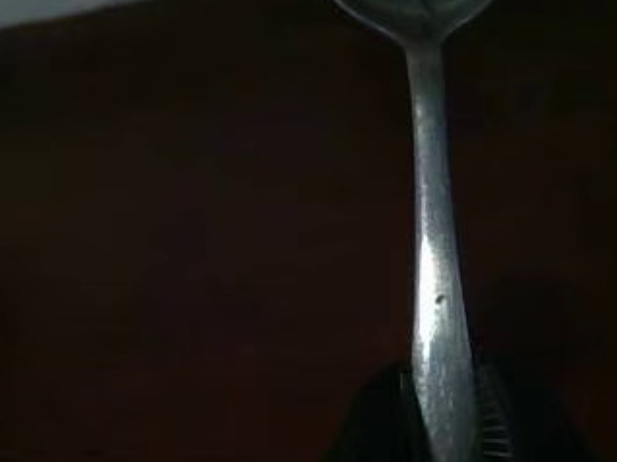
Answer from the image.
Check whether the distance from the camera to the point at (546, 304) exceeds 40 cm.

No.

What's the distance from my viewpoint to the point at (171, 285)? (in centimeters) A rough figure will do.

27 cm.

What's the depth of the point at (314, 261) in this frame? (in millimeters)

260 mm.

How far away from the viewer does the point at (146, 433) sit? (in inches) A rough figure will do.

8 in.

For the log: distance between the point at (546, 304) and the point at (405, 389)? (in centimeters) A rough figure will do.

14 cm.

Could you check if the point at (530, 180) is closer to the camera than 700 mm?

Yes.

